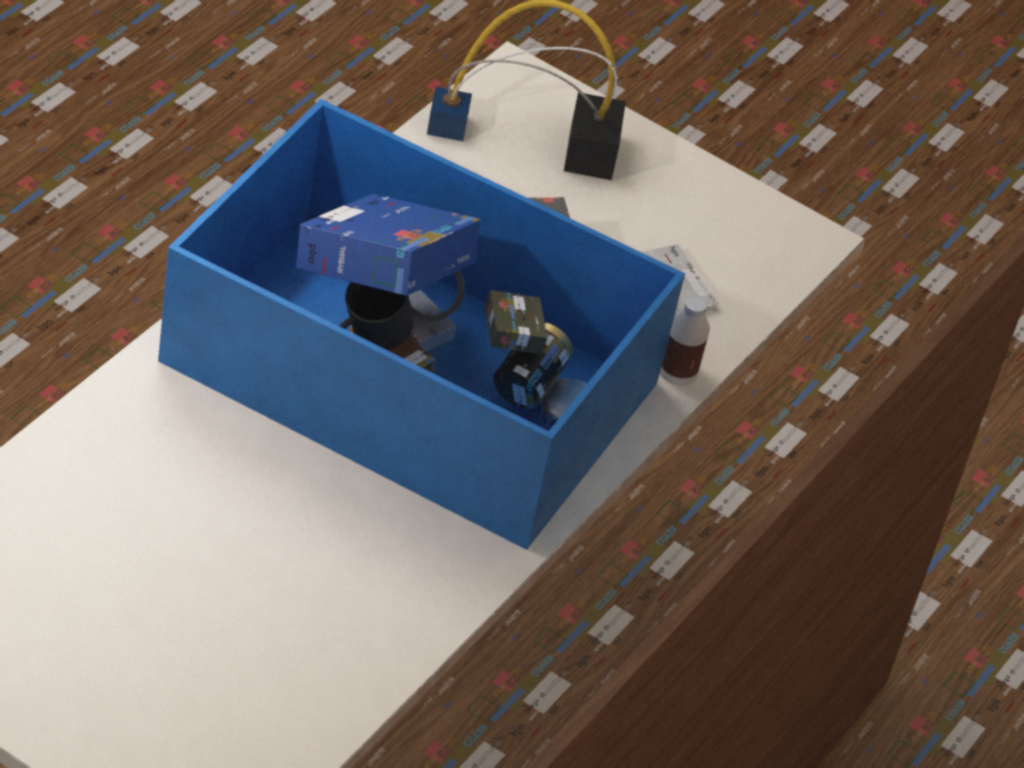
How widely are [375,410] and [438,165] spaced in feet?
1.40

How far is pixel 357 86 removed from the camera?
6.24m

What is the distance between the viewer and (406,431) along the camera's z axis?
13.787ft

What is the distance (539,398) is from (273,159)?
0.51m

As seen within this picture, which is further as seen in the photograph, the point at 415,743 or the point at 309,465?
the point at 415,743

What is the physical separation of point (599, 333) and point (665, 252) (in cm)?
25.9

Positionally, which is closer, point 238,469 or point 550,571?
point 238,469

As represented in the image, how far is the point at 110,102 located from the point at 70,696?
2372 millimetres

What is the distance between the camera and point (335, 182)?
4561 millimetres

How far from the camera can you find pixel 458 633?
13.452ft

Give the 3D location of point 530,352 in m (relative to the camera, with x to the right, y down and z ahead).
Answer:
(0.026, -0.044, 4.332)

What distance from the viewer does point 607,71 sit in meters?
6.39

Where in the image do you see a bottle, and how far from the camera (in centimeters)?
[686, 344], 443.8 centimeters

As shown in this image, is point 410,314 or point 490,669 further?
point 490,669

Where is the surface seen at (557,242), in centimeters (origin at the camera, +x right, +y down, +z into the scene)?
(6.5, -20.1, 441.1)

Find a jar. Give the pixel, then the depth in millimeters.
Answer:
[533,370], 4337 millimeters

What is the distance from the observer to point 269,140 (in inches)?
239.44

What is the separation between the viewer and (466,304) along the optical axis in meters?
4.55

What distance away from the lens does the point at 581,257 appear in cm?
440.5
